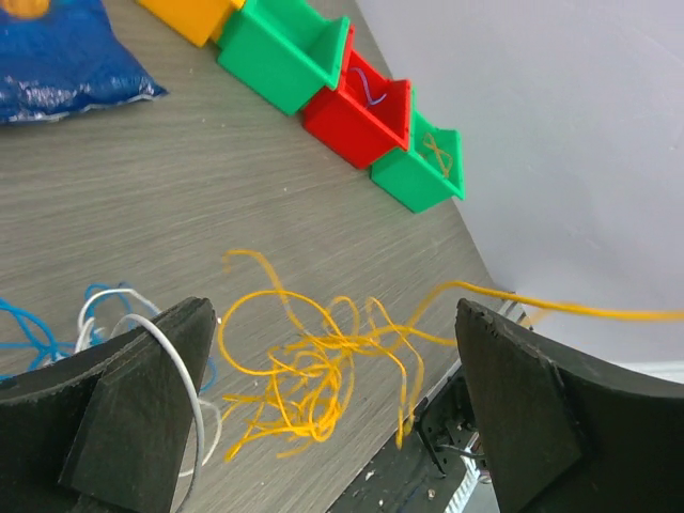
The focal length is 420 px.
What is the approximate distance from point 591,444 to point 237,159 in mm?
412

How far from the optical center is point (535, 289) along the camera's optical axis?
0.760 metres

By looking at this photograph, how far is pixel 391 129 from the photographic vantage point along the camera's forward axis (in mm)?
557

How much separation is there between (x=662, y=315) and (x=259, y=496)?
649mm

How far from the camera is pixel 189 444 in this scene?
0.305 metres

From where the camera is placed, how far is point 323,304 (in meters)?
0.444

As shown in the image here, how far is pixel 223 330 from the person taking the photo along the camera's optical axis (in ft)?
1.163

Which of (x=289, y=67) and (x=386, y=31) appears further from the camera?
(x=386, y=31)

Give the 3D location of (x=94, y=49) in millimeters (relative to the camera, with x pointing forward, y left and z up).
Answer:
(323, 194, 163)

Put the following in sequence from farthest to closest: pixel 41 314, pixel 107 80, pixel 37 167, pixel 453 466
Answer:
pixel 453 466
pixel 107 80
pixel 37 167
pixel 41 314

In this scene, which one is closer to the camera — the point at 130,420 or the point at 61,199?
the point at 130,420

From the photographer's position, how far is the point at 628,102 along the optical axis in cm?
59.8

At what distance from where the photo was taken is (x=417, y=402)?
494 mm

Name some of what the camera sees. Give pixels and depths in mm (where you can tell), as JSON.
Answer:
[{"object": "red bin", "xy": [358, 134], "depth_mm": 513}, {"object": "blue cable", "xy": [50, 339]}, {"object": "white cable", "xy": [176, 358]}, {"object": "orange string", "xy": [437, 150]}, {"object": "short blue string", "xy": [369, 98]}, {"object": "end green bin", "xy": [422, 182], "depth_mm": 571}]

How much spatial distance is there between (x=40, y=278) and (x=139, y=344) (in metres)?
0.235

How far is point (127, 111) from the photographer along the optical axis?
1.187 ft

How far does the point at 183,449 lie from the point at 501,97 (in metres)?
0.728

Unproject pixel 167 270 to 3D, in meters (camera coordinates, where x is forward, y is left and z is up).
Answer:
(0.339, 0.142, -0.010)
